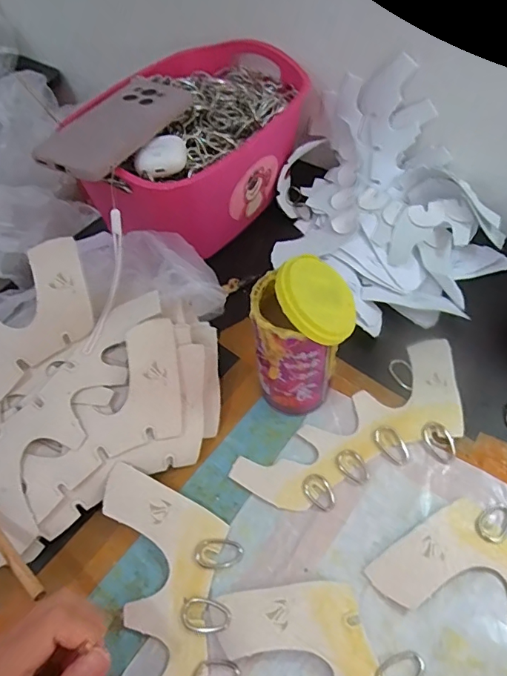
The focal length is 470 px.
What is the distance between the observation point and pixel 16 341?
384 mm

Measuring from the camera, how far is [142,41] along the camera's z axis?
1.15 meters

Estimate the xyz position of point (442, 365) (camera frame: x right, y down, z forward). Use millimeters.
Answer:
(171, 25, 425)

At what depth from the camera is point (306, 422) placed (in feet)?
1.33

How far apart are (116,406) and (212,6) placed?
1160 millimetres

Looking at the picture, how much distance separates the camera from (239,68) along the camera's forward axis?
22.65 inches

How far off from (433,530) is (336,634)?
99 mm

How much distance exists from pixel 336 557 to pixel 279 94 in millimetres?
477

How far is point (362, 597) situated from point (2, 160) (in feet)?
2.17

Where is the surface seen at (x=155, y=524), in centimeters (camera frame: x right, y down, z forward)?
(-7.4, 14.1, 35.3)

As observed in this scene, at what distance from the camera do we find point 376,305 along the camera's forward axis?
1.544ft

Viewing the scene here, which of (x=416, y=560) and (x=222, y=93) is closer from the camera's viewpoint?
(x=416, y=560)

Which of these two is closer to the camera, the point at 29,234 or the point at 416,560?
the point at 416,560

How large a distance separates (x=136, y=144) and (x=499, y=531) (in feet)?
1.44

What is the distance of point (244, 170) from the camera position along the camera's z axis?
48.0cm

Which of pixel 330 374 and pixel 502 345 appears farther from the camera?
pixel 502 345

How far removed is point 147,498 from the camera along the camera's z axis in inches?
14.06

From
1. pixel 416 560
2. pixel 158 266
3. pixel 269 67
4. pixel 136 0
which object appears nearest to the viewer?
pixel 416 560

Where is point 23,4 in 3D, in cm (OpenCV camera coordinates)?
(-43.6, -63.3, 88.9)

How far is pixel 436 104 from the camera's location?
48.3 centimetres

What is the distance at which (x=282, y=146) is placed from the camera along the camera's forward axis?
0.53m

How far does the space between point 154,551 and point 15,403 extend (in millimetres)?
162

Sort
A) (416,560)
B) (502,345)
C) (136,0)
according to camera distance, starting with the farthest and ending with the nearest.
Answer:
(136,0) > (502,345) > (416,560)
